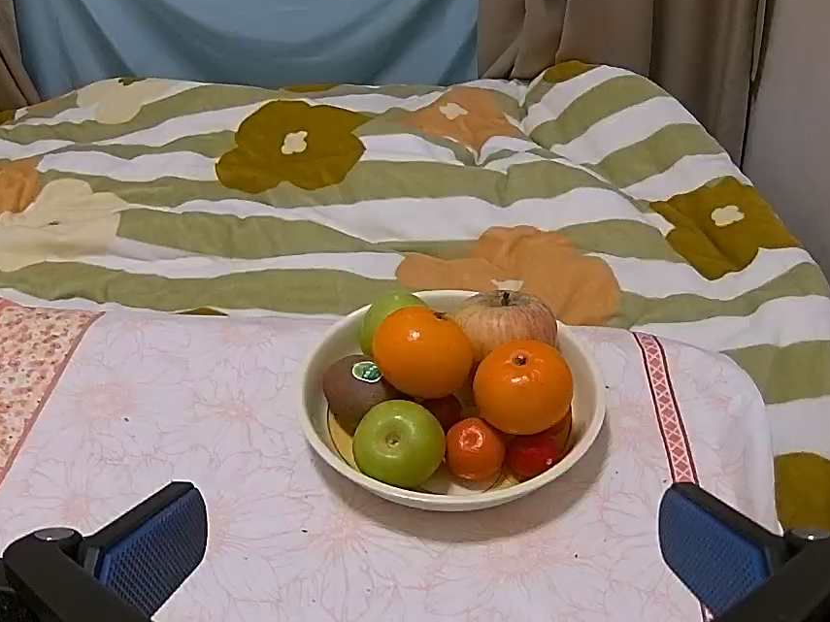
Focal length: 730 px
[INFO] breadth of the green apple at (397,446) (cm): 5
[INFO] distance between the bowl at (441,494) and the kiwi at (354,384) (cm): 9
